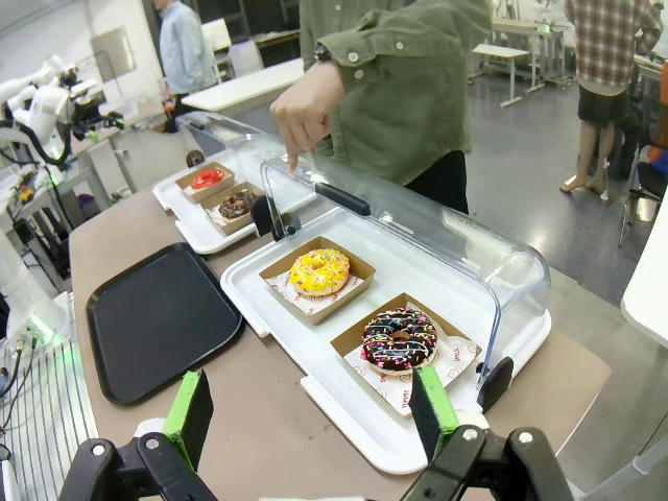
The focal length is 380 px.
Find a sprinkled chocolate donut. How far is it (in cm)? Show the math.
Pixel: (400, 338)
Endpoints: (362, 341), (436, 341)
Span in the image = 436 - 362 = 74 px
Physical span ≈ 9.0 cm
Depth = focal length · physical span / span in the image = 380 · 9.0 / 74 = 46.2 cm
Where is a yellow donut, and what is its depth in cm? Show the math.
Pixel: (318, 271)
Endpoints: (290, 272), (348, 272)
Span in the image = 348 - 290 = 58 px
Physical span ≈ 8.9 cm
Depth = focal length · physical span / span in the image = 380 · 8.9 / 58 = 58.3 cm
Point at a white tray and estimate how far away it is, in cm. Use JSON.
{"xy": [383, 435], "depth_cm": 37.8}
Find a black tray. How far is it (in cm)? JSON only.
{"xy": [161, 315], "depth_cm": 60.8}
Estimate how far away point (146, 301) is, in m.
0.643
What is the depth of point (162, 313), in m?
0.610
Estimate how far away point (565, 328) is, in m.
1.300
